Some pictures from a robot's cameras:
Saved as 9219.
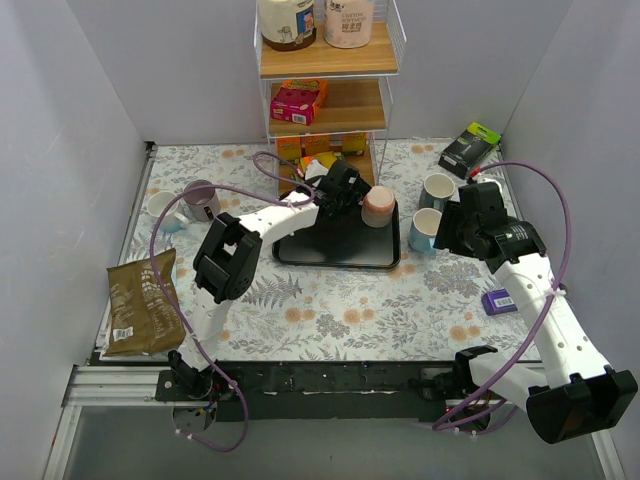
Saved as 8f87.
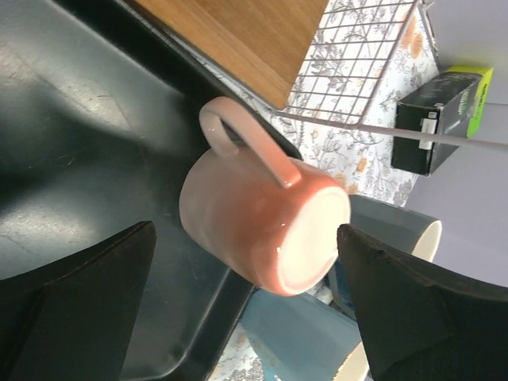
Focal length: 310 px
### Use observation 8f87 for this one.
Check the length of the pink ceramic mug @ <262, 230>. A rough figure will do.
5 inches

